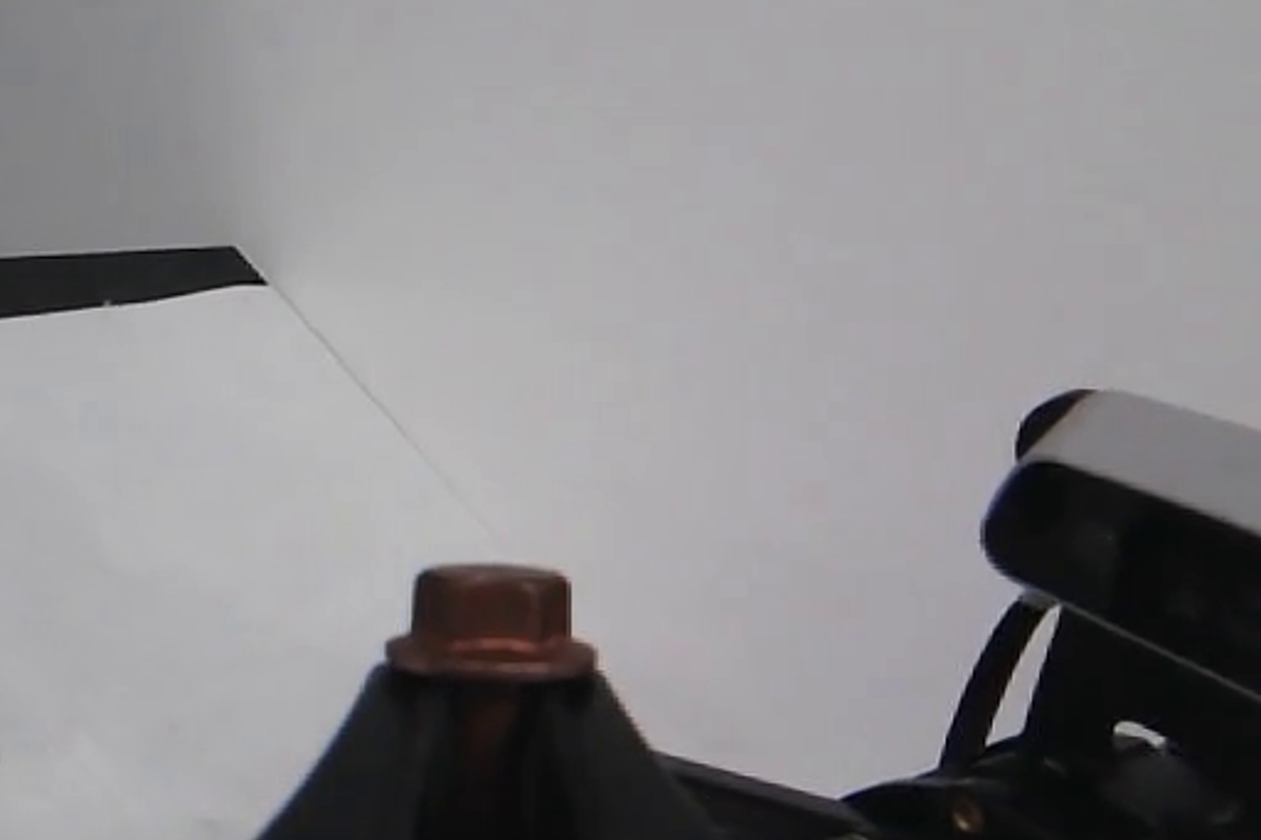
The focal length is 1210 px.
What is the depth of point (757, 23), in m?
0.649
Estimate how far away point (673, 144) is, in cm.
68.9
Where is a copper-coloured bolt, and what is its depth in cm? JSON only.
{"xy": [486, 621], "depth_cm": 10.6}
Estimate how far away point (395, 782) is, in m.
0.091
